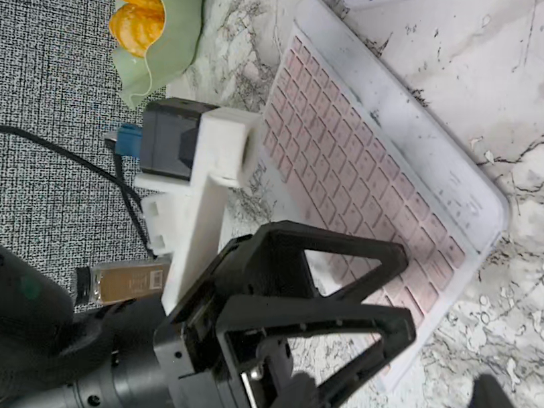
the pink keypad seen at (365,168) range from camera ... 0.305m
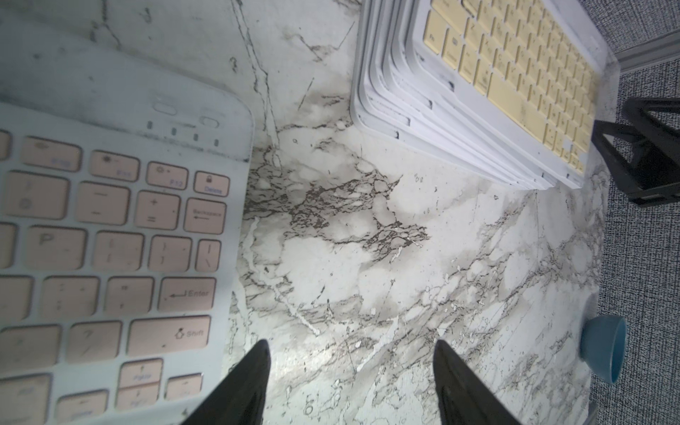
the counter seen at (350,239) range from camera ... 0.156m
